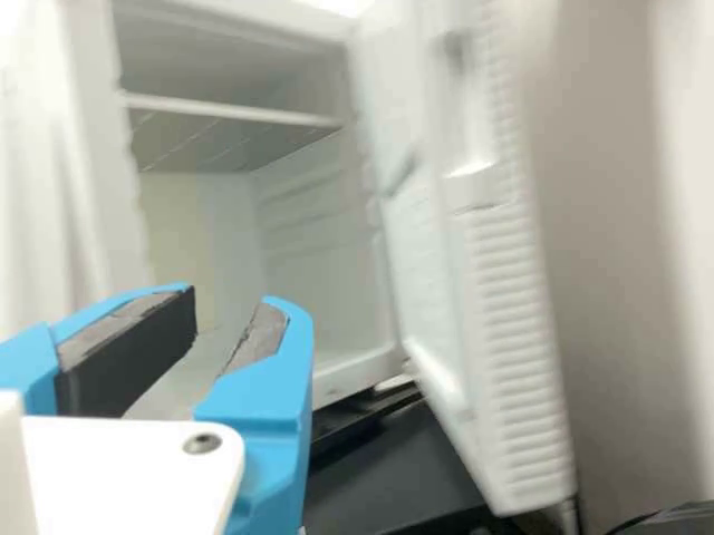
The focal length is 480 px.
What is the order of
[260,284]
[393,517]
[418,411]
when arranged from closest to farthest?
[393,517] → [418,411] → [260,284]

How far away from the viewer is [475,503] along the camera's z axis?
33.3 cm

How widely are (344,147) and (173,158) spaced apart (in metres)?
0.20

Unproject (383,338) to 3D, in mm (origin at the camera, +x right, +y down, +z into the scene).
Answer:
(23, 76, 514)

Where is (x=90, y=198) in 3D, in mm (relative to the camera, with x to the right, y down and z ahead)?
(-197, -50, 357)

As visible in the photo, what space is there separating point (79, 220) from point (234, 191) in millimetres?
303

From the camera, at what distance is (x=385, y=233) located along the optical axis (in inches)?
20.22

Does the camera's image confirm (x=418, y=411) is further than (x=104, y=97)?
Yes

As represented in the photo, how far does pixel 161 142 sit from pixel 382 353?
0.32 m

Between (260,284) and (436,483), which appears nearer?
(436,483)

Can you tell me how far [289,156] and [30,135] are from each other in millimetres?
284

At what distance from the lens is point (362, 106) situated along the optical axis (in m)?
0.51

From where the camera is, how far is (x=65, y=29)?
34.3cm

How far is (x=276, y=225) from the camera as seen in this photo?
0.66m

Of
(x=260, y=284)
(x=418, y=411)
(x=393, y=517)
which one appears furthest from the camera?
(x=260, y=284)

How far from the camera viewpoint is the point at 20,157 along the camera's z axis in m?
0.40

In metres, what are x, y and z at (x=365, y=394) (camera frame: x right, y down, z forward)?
(0.004, 0.133, 0.510)

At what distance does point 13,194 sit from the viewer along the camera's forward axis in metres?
0.38

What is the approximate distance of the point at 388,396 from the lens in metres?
0.51

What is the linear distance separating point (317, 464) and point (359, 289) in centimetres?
19.1

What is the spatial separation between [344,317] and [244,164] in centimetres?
25.0

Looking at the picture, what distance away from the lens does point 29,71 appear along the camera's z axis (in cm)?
41.5

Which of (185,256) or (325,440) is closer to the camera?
(325,440)
